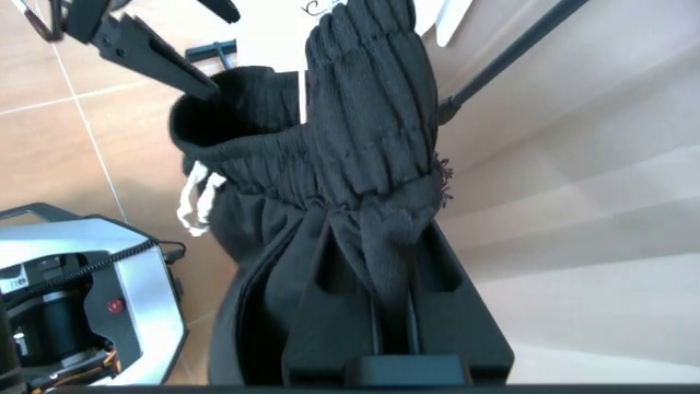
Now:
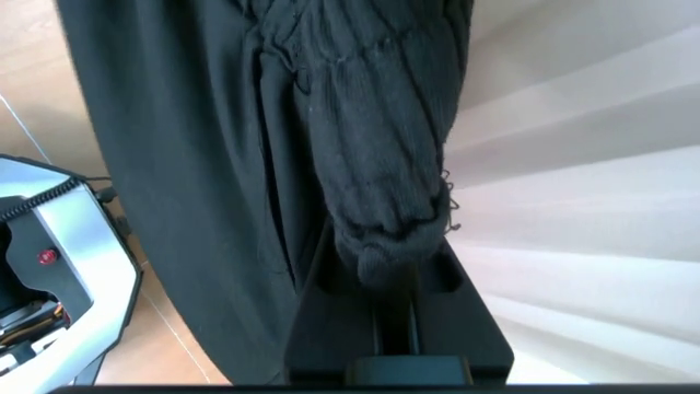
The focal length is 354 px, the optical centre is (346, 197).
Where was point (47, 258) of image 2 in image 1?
[115, 307]
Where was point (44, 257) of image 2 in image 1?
[113, 306]
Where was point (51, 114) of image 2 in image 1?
[139, 187]
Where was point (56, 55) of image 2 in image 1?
[153, 141]
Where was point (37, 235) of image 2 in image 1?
[112, 286]
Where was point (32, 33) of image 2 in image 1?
[140, 125]
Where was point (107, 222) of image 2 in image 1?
[169, 281]
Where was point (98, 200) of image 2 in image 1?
[165, 261]
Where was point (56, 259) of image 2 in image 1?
[122, 309]
